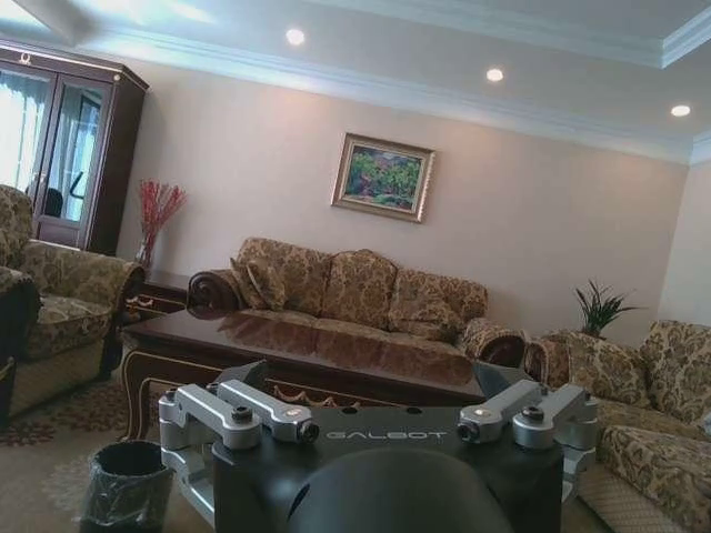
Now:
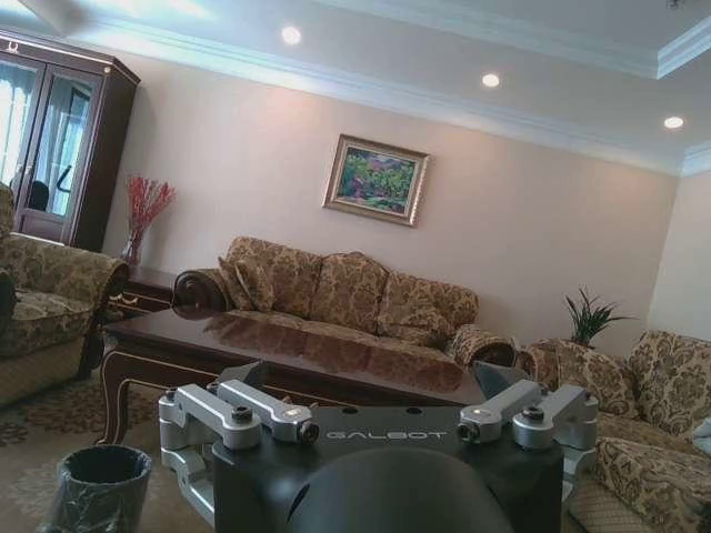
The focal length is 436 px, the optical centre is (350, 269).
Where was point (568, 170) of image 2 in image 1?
[574, 162]
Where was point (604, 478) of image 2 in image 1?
[616, 465]
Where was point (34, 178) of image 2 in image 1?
[49, 185]
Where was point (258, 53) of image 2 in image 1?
[263, 56]
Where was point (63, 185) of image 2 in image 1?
[76, 192]
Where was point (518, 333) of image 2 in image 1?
[528, 325]
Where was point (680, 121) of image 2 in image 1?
[687, 110]
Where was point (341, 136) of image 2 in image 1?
[347, 134]
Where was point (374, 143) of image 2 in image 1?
[381, 141]
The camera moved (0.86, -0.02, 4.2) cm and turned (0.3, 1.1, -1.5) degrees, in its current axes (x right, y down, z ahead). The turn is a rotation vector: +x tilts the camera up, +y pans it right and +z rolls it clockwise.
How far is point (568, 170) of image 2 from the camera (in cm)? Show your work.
Match in image 1: (574, 162)
Lens distortion: small
With the camera's turn undone = (574, 162) rotated by (-0.3, -1.1, 1.5) degrees = (566, 171)
Parallax in x = 566 - 568 = -2 px, too small to triangulate
Depth ≈ 374.1 cm
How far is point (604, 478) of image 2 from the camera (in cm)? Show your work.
Match in image 1: (616, 465)
Lens distortion: small
With the camera's turn undone = (616, 465) rotated by (-0.3, -1.1, 1.5) degrees = (600, 472)
Parallax in y = 472 - 478 = -6 px, too small to triangulate
Depth ≈ 172.5 cm
